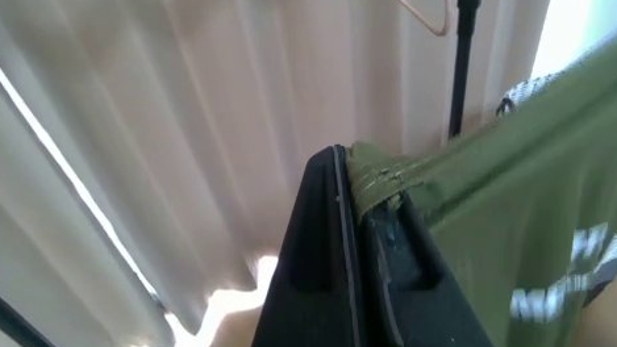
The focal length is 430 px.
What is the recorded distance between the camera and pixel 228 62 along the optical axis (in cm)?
79.0

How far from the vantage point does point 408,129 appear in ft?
3.969

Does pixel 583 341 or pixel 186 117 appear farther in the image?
pixel 583 341

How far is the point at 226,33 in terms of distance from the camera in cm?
75.9

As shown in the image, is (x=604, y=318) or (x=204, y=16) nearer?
(x=204, y=16)

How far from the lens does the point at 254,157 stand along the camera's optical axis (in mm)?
939

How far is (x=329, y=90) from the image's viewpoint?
966mm

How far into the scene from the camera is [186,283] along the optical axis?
1.025 meters

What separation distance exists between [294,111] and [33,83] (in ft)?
1.600

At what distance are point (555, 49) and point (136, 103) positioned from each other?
129.0cm

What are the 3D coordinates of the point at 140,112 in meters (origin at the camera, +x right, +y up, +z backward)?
(-0.293, 0.108, -0.748)

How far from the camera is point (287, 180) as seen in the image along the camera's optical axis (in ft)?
3.360

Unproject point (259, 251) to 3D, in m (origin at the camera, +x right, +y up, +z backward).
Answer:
(-0.126, -0.204, -1.121)

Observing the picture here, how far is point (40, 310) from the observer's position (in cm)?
84.2

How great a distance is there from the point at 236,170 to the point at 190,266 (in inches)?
10.63

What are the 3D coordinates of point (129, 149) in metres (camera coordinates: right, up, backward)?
(-0.325, 0.045, -0.780)

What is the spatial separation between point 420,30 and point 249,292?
815 mm

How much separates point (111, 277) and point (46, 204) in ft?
0.728

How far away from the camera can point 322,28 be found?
87.3cm

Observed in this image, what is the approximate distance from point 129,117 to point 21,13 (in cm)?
21.8

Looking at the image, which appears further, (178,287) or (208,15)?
(178,287)
